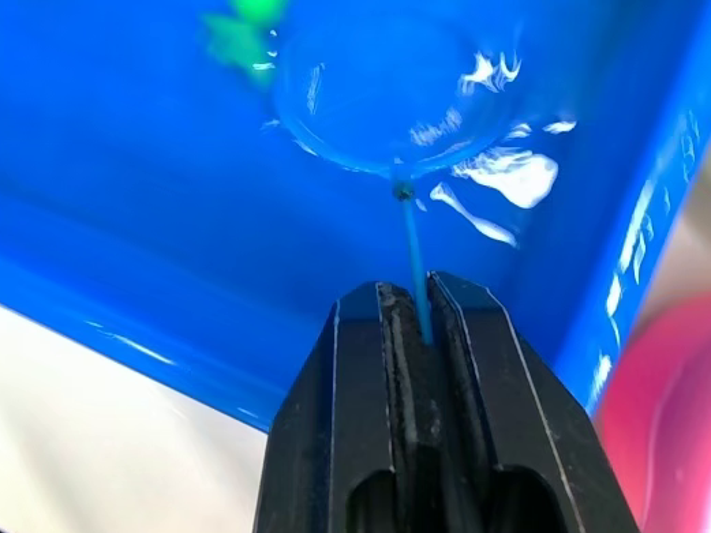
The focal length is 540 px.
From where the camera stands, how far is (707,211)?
0.539 feet

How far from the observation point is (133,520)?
20.7cm

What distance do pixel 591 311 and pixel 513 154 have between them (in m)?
0.068

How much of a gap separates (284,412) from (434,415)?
0.059 feet

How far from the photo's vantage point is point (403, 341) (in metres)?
0.073

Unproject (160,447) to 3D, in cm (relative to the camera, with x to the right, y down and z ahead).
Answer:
(-7.3, 6.8, 20.2)

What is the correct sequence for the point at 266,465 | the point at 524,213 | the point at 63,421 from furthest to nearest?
the point at 63,421
the point at 524,213
the point at 266,465

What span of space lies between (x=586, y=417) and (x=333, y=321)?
3.4 centimetres

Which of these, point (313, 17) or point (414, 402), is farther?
point (313, 17)

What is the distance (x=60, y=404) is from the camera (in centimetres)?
20.9

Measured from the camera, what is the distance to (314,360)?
0.069 metres

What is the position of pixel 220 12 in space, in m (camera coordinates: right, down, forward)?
(-0.043, -0.080, 0.165)

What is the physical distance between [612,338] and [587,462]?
0.136 feet

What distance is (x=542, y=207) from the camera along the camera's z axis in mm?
147

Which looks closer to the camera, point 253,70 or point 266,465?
point 266,465

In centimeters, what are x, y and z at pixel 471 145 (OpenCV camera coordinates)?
(3.3, -3.5, 15.0)

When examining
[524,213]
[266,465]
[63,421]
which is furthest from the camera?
[63,421]

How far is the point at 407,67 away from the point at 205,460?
0.505 feet

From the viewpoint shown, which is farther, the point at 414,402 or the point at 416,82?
the point at 416,82

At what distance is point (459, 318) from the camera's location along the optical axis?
0.073m

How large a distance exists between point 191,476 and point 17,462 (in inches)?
2.95

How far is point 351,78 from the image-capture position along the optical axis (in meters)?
0.157

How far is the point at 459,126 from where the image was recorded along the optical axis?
0.494 ft
